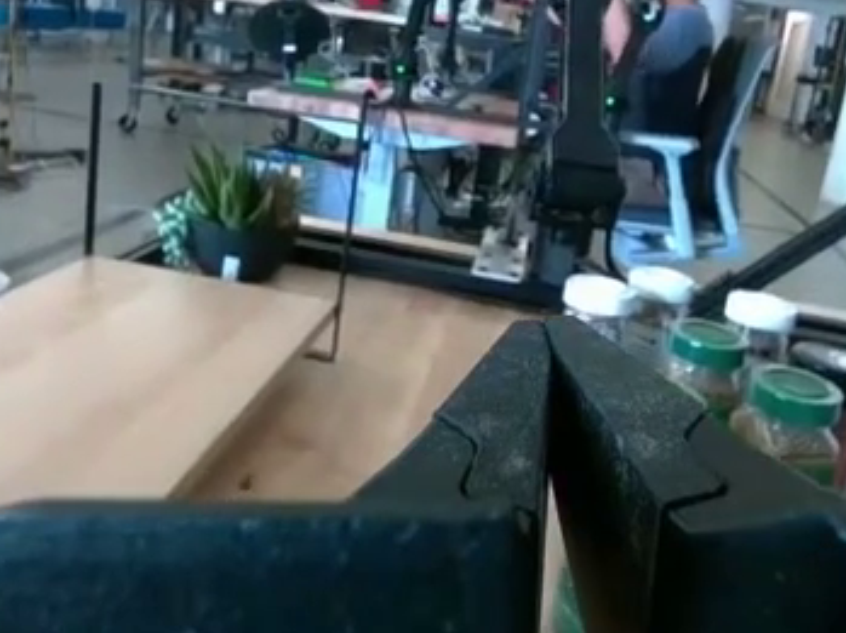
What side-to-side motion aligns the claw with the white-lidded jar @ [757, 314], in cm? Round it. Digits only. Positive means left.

-17

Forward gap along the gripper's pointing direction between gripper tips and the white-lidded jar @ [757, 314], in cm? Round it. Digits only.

36

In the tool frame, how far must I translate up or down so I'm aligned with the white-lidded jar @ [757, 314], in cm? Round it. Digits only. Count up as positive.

-18

